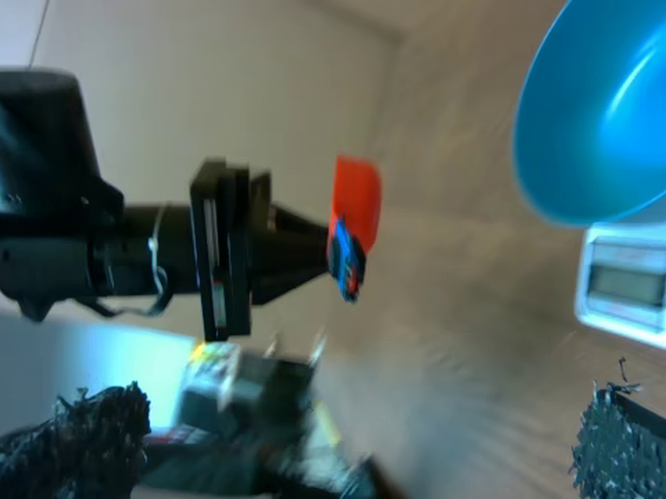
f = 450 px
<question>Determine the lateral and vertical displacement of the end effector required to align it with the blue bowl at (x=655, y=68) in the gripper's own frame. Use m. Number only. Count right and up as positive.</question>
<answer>[0.186, 0.057]</answer>
